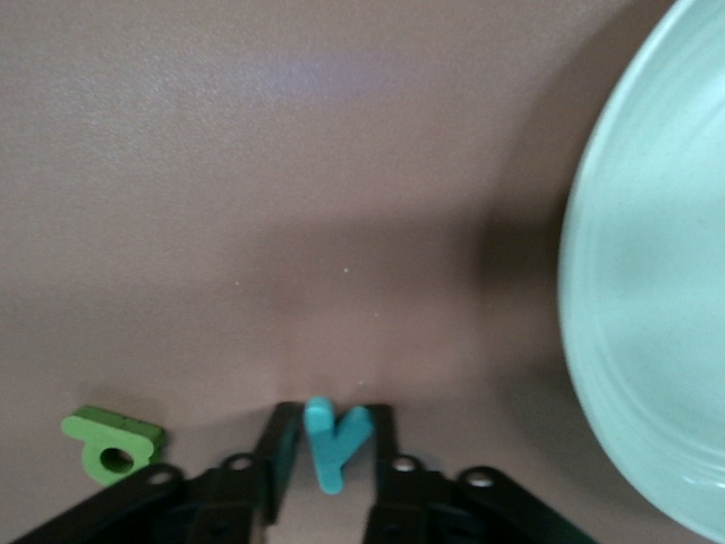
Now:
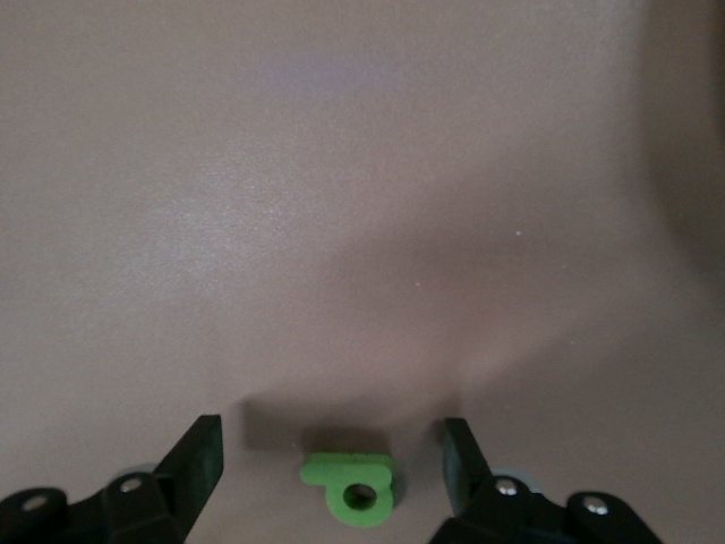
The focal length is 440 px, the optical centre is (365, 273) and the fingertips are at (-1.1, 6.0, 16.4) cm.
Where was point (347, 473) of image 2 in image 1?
[110, 436]
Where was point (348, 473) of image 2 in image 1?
[111, 436]
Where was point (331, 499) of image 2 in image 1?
[87, 455]
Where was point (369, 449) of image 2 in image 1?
[143, 418]
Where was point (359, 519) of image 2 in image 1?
[110, 479]
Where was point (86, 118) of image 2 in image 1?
out of view
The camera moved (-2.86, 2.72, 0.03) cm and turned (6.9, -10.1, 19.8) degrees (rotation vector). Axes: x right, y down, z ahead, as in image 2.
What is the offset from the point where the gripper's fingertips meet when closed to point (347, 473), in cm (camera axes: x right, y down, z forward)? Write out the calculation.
Match in image 1: (110, 436)
Lens distortion: small
With the camera's turn undone = (110, 436) rotated by (-6.9, 10.1, -19.8) degrees = (268, 549)
Parallax in x = 268 - 347 = -79 px
Pixels from centre = 268 - 365 = -97 px
Depth = (focal length * move right - pixels from centre * move ahead) / parallax = (440 * (-2.86) - (-97) * 0.03) / (-79) = (-1258.4 - (-2.91)) / (-79) = -1255.49 / (-79) = 15.9 cm
Right of the camera = (x - centre x) * depth / focal length = (347 - 365) * 15.9 / 440 = -0.7 cm
Down from the camera = (y - centre y) * depth / focal length = (473 - 273) * 15.9 / 440 = 7.2 cm
Offset = (right, down, depth) - fingertips = (-0.7, 7.2, 15.9) - (-1.1, 6.0, 16.4) = (0.4, 1.2, -0.5) cm
Is that point where the fingertips would close? maybe
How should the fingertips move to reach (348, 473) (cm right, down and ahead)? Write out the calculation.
Match in image 1: (111, 436)
Lens distortion: small
With the camera's turn undone = (111, 436) rotated by (-6.9, 10.1, -19.8) degrees = (268, 549)
Parallax in x = 268 - 348 = -80 px
Pixels from centre = 268 - 365 = -97 px
Depth = (focal length * move right - pixels from centre * move ahead) / parallax = (440 * (-2.86) - (-97) * 0.03) / (-80) = (-1258.4 - (-2.91)) / (-80) = -1255.49 / (-80) = 15.7 cm
Right of the camera = (x - centre x) * depth / focal length = (348 - 365) * 15.7 / 440 = -0.6 cm
Down from the camera = (y - centre y) * depth / focal length = (473 - 273) * 15.7 / 440 = 7.1 cm
Offset = (right, down, depth) - fingertips = (-0.6, 7.1, 15.7) - (-1.1, 6.0, 16.4) = (0.5, 1.1, -0.7) cm
Is that point where the fingertips would close? maybe
